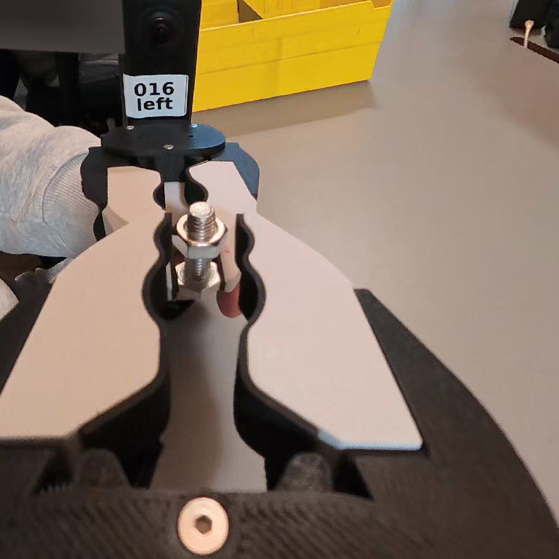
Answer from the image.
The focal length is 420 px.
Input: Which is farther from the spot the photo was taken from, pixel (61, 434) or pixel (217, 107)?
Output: pixel (217, 107)
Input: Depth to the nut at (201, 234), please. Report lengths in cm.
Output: approx. 13.4 cm
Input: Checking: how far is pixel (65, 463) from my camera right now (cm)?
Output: approx. 6.1 cm
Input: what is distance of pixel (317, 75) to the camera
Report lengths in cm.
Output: approx. 52.5 cm
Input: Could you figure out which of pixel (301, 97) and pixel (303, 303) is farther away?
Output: pixel (301, 97)
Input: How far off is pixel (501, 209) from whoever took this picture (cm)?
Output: approx. 38.9 cm
